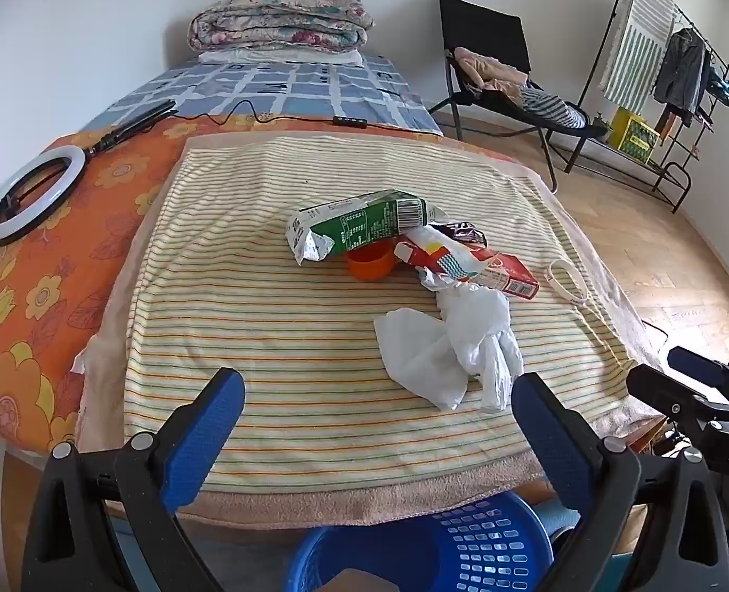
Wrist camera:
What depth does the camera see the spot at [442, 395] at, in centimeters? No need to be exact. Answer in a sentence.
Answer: In this image, the depth of the spot at [442, 395] is roughly 24 cm.
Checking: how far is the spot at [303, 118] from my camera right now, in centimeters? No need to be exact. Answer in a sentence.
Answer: The range from the camera to the spot at [303, 118] is 57 cm.
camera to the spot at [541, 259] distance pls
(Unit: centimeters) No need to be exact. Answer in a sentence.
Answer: The camera is separated from the spot at [541, 259] by 40 cm.
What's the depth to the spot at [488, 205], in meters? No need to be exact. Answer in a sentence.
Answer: Relative to the camera, the spot at [488, 205] sits at a depth of 0.45 m.
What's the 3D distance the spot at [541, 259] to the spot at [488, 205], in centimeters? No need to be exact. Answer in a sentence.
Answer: The actual distance between the spot at [541, 259] and the spot at [488, 205] is close to 11 cm.
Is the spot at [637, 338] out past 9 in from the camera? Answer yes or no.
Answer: Yes.
